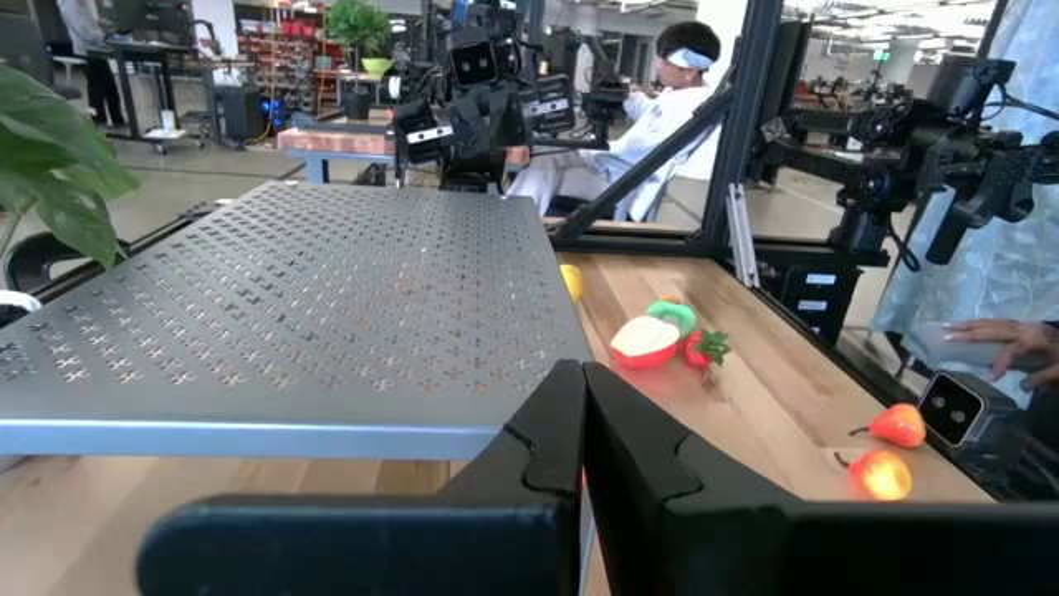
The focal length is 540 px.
Horizontally in the image, is the perforated rack seen at (343, 323) on the left or the right of the fruit seen at (646, 340)?
a. left
b. right
a. left

The perforated rack seen at (343, 323) is where the fruit seen at (646, 340) needs to go. Does it have to move closer to the camera or farther from the camera?
a. closer
b. farther
a. closer

Is the fruit seen at (646, 340) too wide to fit between gripper fingers opened all the way to 3.2 cm?
a. Yes
b. No
a. Yes

